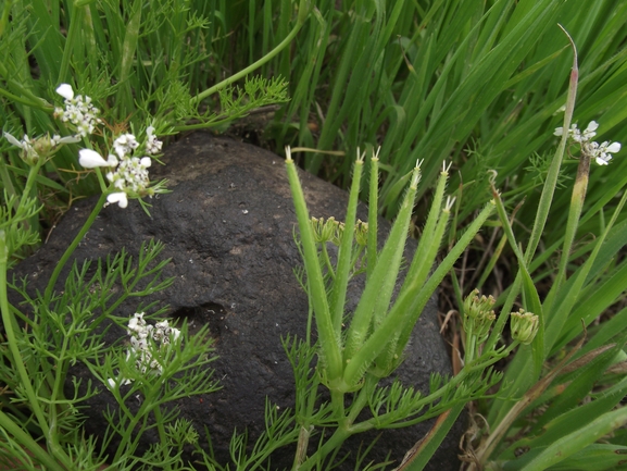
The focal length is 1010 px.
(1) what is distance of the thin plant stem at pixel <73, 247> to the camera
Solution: The thin plant stem at pixel <73, 247> is at a depth of 0.252 m.
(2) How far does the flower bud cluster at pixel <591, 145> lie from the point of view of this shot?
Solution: The flower bud cluster at pixel <591, 145> lies at roughly 0.307 m from the camera.
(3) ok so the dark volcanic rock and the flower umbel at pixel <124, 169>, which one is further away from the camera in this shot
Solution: Comparing the dark volcanic rock with the flower umbel at pixel <124, 169>, the object at greater depth is the dark volcanic rock.
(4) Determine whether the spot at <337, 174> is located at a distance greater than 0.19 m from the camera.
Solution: yes
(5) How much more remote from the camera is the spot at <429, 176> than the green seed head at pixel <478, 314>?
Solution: The extra depth of the spot at <429, 176> over the green seed head at pixel <478, 314> is 0.087 m.
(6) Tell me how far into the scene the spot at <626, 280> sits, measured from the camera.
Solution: The image puts the spot at <626, 280> at a depth of 0.291 m.
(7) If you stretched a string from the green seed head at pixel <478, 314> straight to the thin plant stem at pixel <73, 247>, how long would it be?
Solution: The real-world distance between the green seed head at pixel <478, 314> and the thin plant stem at pixel <73, 247> is approximately 0.103 m.
